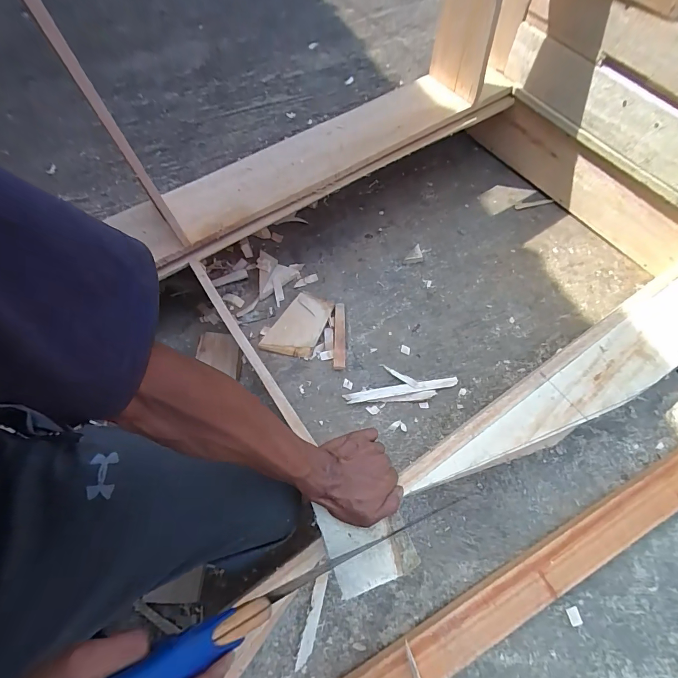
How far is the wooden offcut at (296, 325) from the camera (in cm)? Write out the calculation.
Edges: (311, 295), (282, 354)
Actual size ~ 14.0 cm
Size in the image = sqrt((311 - 282)**2 + (354 - 295)**2) = 66 px
Focal length ~ 350 px
Depth = focal length * actual size / size in the image = 350 * 14.0 / 66 = 74.2 cm
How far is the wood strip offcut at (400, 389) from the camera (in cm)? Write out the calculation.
Edges: (345, 400), (456, 385)
Actual size ~ 21.9 cm
Size in the image = sqrt((456 - 345)**2 + (400 - 385)**2) = 112 px
Depth = focal length * actual size / size in the image = 350 * 21.9 / 112 = 68.4 cm
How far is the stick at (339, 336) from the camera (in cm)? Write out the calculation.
Edges: (339, 303), (339, 370)
Actual size ~ 14.2 cm
Size in the image = 370 - 303 = 67 px
Depth = focal length * actual size / size in the image = 350 * 14.2 / 67 = 74.2 cm
